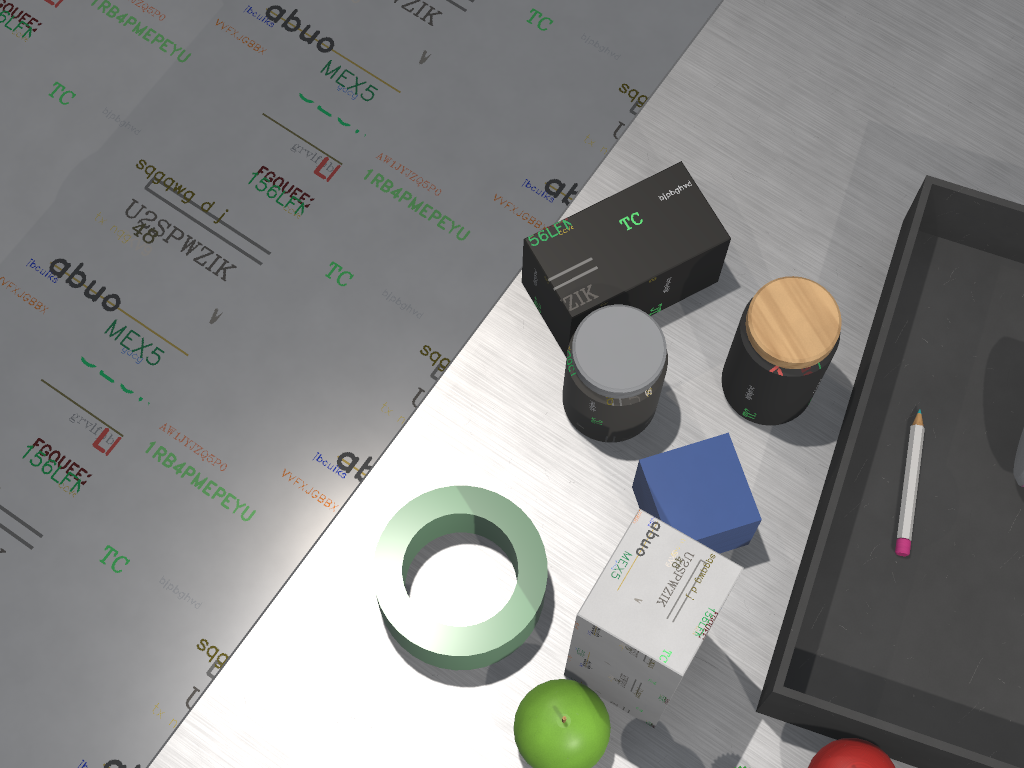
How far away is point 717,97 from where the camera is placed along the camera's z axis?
1347 mm

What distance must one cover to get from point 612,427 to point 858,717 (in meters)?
0.252

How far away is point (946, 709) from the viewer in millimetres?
1190

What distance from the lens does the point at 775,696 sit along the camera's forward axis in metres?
1.130

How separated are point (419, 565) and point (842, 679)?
0.963 feet

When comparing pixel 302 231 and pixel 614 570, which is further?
pixel 302 231

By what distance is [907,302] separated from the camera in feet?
4.229

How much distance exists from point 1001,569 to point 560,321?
0.345m

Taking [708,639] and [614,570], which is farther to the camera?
[708,639]

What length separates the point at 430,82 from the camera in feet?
6.845

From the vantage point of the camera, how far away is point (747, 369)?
118.4 cm

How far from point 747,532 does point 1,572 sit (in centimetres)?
98.1

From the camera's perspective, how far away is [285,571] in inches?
74.24

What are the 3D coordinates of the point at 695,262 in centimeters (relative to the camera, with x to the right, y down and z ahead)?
(12.6, -8.3, 123.0)

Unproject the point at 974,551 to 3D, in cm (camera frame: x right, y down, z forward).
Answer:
(31.6, 11.5, 122.7)

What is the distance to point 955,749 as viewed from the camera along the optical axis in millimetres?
1109
